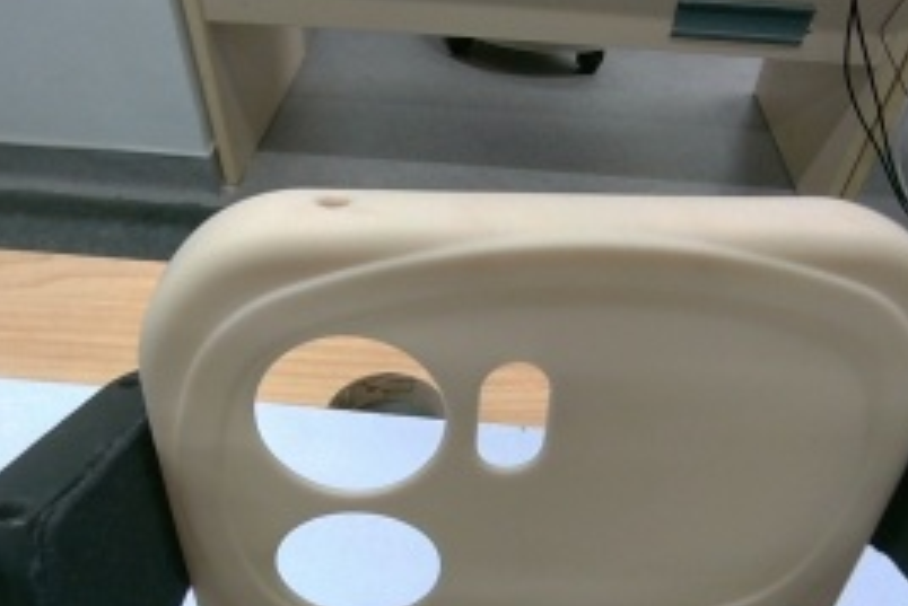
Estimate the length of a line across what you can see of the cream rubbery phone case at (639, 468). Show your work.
Real size ≈ 7.9 cm
Opposite edges: (164, 468), (899, 468)
Apparent size = 899 − 164 = 735 px
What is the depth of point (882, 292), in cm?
6.9
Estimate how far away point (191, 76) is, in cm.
129.3
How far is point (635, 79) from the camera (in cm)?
186.6
